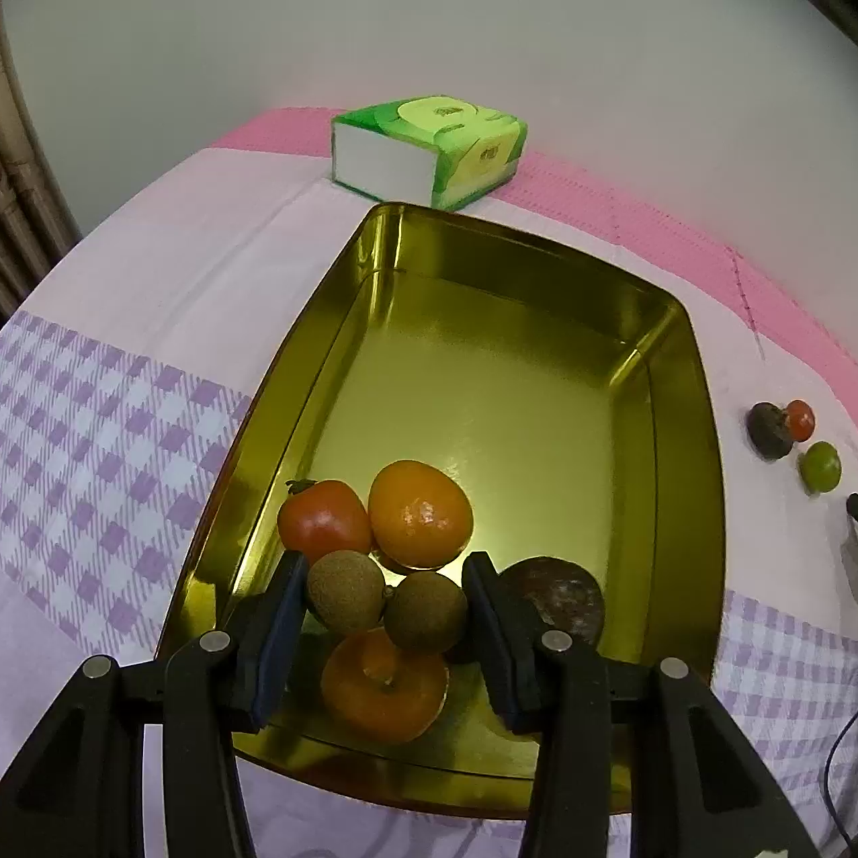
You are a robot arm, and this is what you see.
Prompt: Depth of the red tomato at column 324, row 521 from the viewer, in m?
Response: Approx. 0.137 m.

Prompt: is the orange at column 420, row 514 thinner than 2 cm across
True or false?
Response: False.

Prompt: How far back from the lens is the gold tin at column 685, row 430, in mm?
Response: Approx. 161 mm.

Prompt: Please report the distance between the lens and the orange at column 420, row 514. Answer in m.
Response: Approx. 0.138 m.

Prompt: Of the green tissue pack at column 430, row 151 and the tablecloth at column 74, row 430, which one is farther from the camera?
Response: The green tissue pack.

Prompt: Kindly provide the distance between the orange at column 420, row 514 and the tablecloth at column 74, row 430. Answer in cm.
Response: Approx. 18.3 cm.

